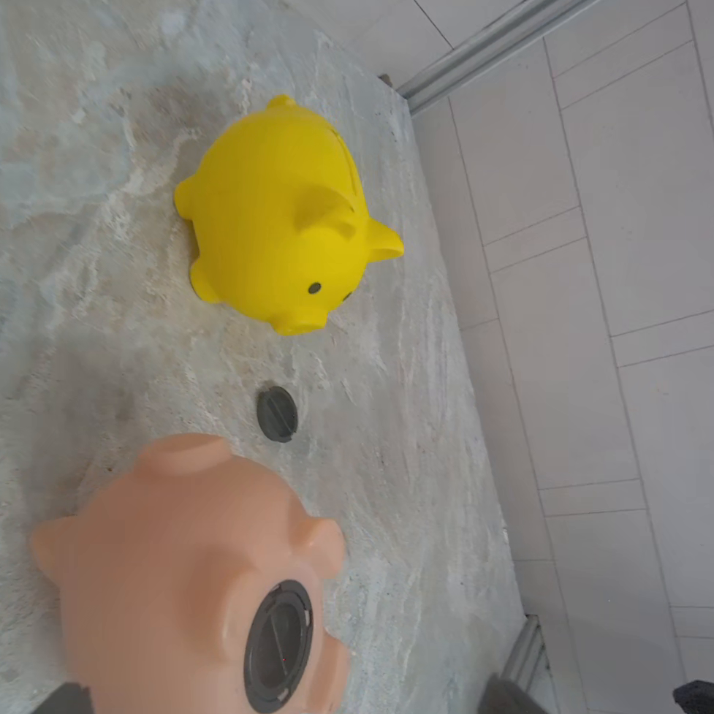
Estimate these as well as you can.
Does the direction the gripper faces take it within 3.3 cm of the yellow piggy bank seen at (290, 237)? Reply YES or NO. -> NO.
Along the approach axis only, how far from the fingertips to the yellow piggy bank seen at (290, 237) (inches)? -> 8
